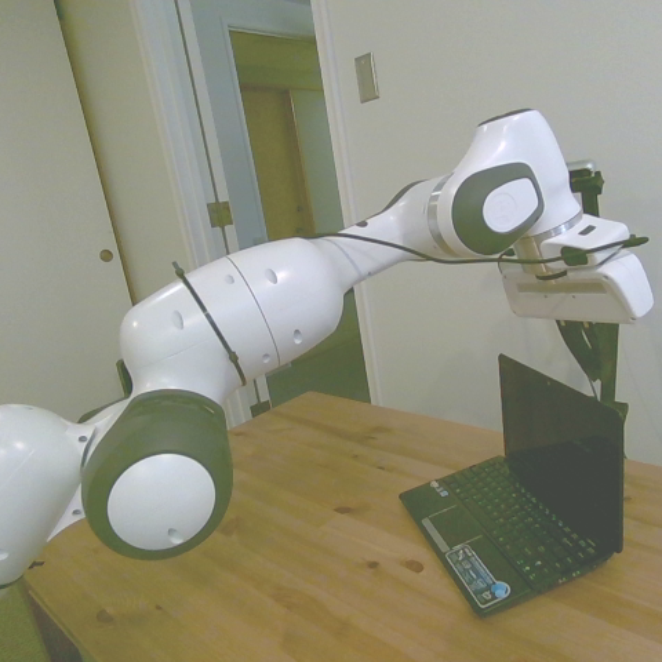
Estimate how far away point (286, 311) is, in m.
0.442
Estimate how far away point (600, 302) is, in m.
0.599
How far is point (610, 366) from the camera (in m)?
0.669
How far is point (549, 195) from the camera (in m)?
0.573
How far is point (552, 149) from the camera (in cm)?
56.6
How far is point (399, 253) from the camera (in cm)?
63.0
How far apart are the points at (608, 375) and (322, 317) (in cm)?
39.6
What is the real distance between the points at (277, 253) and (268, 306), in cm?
5.0
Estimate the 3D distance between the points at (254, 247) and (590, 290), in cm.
36.9
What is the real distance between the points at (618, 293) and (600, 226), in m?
0.075
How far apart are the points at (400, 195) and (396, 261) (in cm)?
8.0
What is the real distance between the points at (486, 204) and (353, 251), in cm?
15.4
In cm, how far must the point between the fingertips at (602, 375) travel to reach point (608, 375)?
1.9
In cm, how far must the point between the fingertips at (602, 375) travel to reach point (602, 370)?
2.6
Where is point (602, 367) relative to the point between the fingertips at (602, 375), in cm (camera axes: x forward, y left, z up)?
-2.5, 1.0, 1.2
